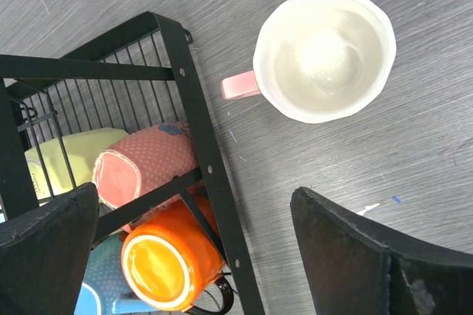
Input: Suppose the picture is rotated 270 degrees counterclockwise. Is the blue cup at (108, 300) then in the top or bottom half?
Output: top
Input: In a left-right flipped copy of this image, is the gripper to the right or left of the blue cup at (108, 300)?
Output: left
